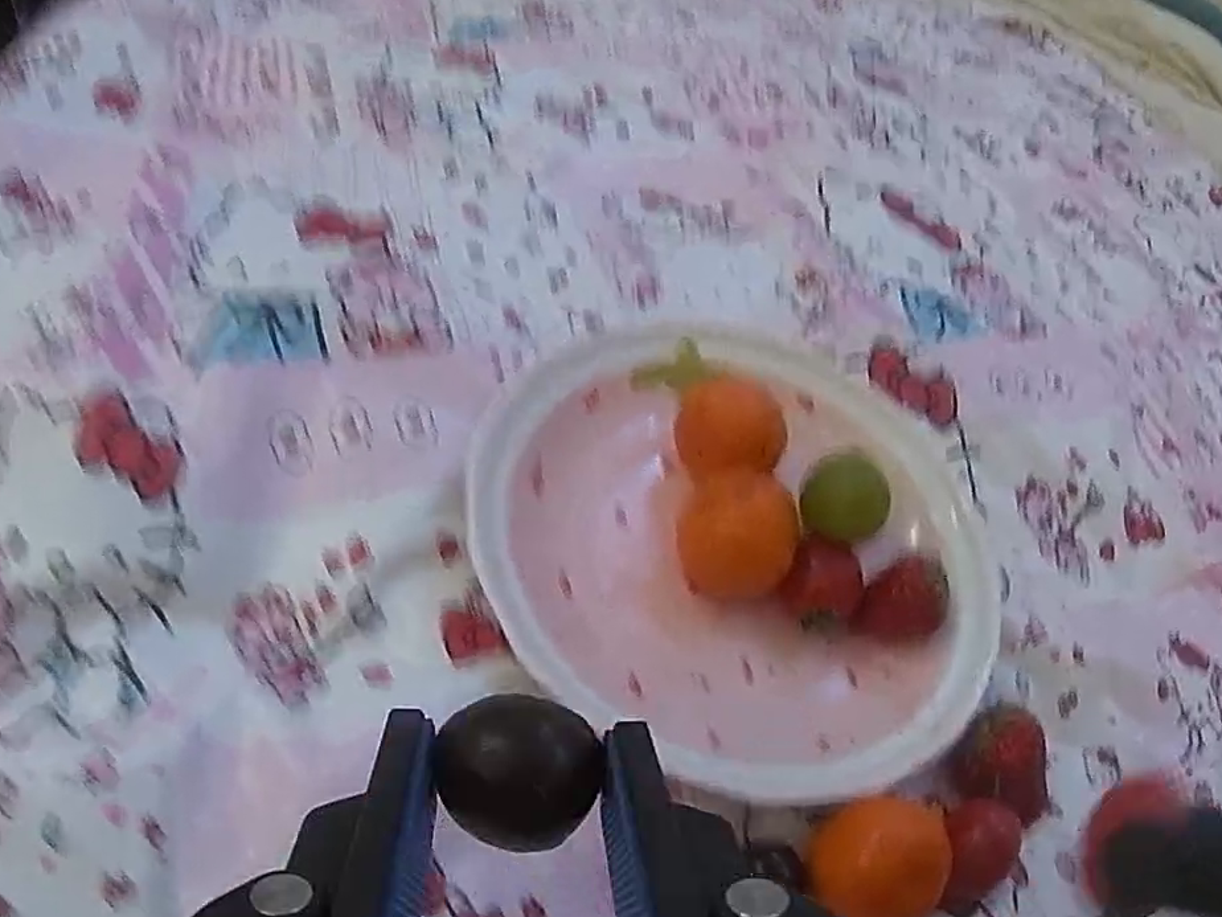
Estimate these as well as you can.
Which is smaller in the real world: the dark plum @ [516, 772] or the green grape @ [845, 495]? the dark plum
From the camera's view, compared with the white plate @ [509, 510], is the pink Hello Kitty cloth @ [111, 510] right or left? left
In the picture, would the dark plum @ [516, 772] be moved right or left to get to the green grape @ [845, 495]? right
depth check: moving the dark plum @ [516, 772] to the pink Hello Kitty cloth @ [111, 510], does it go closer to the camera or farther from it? farther
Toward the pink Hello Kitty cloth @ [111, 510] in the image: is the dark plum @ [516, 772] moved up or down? up
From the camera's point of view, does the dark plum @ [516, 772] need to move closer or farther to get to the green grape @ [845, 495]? farther
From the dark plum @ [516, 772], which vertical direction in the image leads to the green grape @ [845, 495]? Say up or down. up
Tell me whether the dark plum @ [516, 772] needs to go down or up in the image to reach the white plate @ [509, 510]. up
